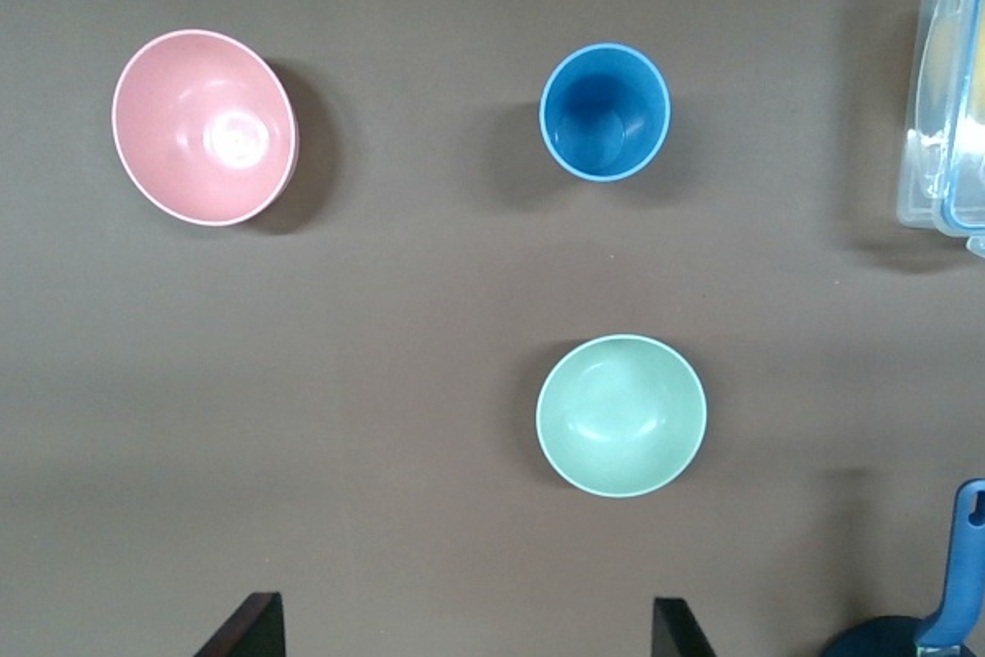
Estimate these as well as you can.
<question>Question for the scene: gripper goes 21cm ahead in its facing direction — is the blue bowl at (603, 100) still beyond it?</question>
<answer>yes</answer>
<question>Please tell me how far I should go up or down in the gripper's frame to center on the blue bowl at (603, 100). [centimetres] Leave out the unit. Use signs: + is up.</question>
<answer>23.7</answer>
<question>Lateral shift needed to align the end effector with the blue bowl at (603, 100) (centimetres)? Leave out the unit. Use signs: + is right.</question>
<answer>8.2</answer>
